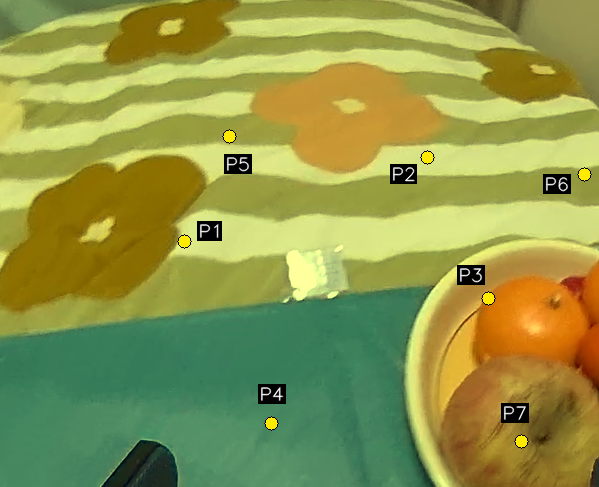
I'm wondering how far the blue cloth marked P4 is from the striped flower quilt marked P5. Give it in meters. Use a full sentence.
The vector from the striped flower quilt marked P5 to the blue cloth marked P4 has a length of 0.521 m.

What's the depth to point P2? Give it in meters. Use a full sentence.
The range from the camera to point P2 is 0.672 m.

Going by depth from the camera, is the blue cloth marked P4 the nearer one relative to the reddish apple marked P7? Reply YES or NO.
NO

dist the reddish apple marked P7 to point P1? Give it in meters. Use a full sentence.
The segment joining the reddish apple marked P7 and point P1 has a length of 0.451 m.

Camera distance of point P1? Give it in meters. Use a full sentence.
Looking through the camera, point P1 is about 0.546 m away.

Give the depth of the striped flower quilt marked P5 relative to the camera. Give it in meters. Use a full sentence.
The z-distance from the camera to the striped flower quilt marked P5 is 0.686 m.

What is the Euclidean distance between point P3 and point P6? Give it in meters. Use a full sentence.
As the crow flies, point P3 to point P6 is 0.530 m.

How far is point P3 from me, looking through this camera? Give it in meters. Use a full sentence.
The camera sees point P3 at a depth of 0.232 m.

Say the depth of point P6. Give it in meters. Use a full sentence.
In this image, the depth of point P6 is roughly 0.633 m.

